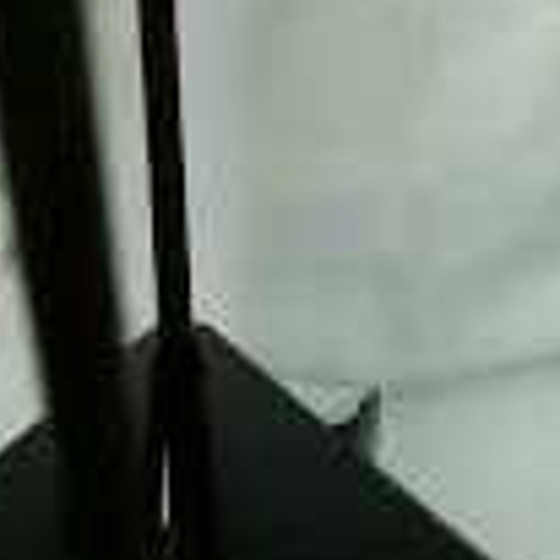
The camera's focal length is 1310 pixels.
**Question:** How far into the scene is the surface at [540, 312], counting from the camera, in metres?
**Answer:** approx. 0.320 m

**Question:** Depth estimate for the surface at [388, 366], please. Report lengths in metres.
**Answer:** approx. 0.305 m

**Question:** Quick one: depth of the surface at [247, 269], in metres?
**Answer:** approx. 0.299 m

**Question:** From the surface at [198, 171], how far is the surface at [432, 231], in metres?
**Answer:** approx. 0.056 m

